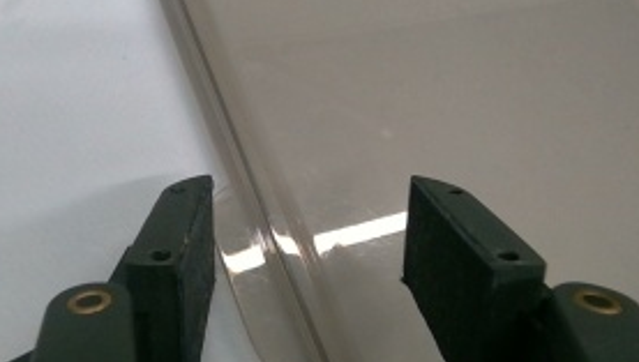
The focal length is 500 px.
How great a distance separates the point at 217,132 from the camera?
12.6 cm

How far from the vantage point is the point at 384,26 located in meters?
0.169

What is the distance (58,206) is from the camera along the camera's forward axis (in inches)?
4.00

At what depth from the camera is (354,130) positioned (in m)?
0.144

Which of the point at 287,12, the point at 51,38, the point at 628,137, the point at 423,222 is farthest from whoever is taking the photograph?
the point at 628,137

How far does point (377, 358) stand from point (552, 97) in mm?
127

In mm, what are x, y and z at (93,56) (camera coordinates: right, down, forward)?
(-57, -32, 122)

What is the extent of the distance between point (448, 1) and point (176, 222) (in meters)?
0.150

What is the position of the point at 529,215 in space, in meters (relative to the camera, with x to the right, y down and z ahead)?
(0.057, 0.010, 0.146)

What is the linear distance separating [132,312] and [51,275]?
46 mm

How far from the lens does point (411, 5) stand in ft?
0.587

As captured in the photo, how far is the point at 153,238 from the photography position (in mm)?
70

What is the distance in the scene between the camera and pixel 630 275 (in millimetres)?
153

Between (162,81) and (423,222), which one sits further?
(162,81)

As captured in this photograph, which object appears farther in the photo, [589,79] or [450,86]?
[589,79]

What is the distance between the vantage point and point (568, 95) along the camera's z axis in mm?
188

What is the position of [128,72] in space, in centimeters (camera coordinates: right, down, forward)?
(-4.9, -2.8, 12.3)

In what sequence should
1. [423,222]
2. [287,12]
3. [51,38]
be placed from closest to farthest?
[423,222]
[51,38]
[287,12]

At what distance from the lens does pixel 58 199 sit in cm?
10.2

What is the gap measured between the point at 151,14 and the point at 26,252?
2.88 inches

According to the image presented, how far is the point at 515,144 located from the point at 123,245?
0.124 m

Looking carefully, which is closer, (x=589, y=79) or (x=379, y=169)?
(x=379, y=169)

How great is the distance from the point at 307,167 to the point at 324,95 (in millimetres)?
26
